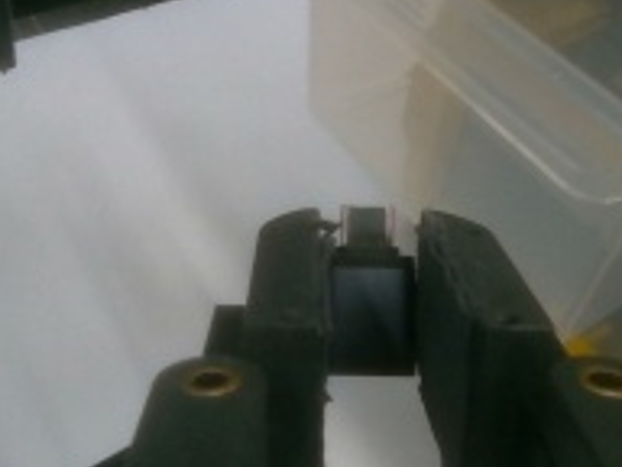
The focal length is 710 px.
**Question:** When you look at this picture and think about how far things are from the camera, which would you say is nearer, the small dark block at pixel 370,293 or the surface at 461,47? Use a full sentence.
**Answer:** In the comparison between the small dark block at pixel 370,293 and the surface at 461,47, the closer to the camera is the small dark block at pixel 370,293.

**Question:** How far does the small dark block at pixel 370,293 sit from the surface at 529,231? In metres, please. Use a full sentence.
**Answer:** From the surface at 529,231 to the small dark block at pixel 370,293 it is 0.081 metres.

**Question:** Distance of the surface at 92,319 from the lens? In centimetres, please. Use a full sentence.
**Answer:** In camera coordinates, the surface at 92,319 has a depth of 31.6 centimetres.

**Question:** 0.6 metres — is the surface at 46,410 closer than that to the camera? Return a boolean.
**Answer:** true

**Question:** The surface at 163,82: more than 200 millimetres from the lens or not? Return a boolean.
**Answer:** true

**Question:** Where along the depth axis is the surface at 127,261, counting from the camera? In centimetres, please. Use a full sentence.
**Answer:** The estimated depth of the surface at 127,261 from the camera is 33.8 centimetres.

